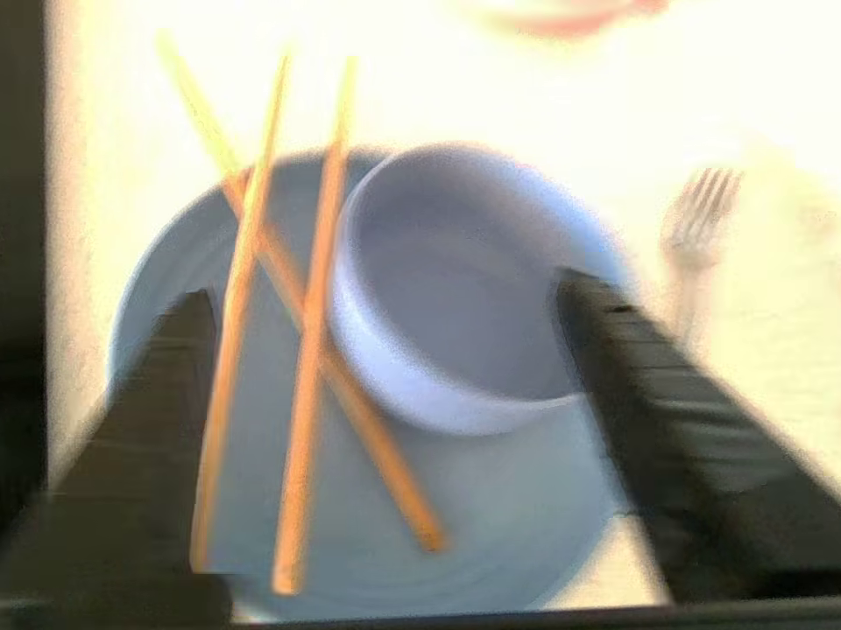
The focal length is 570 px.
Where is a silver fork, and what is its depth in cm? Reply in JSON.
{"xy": [695, 215], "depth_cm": 28.4}
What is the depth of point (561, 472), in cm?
20.8
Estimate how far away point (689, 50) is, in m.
0.34
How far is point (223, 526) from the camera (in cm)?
18.8
